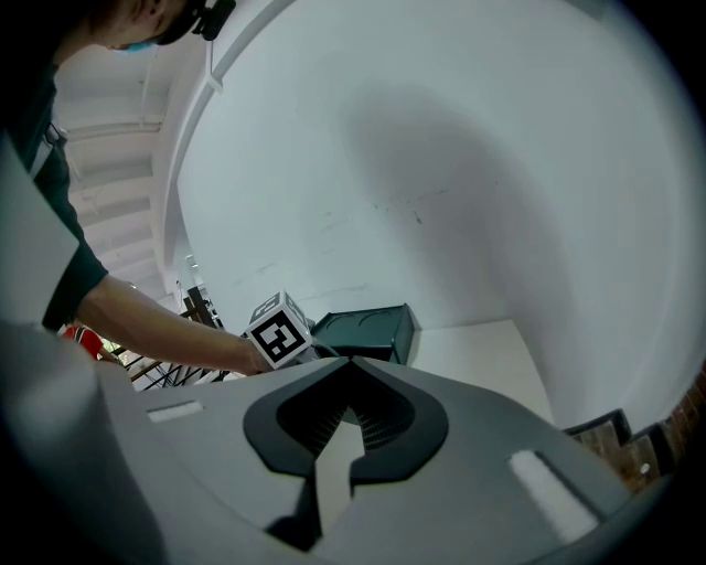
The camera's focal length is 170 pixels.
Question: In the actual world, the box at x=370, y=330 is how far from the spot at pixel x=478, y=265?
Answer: 10.3 inches

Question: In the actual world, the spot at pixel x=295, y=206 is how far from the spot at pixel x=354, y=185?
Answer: 7.5 inches

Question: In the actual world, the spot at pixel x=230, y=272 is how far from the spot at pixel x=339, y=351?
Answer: 29.9 inches

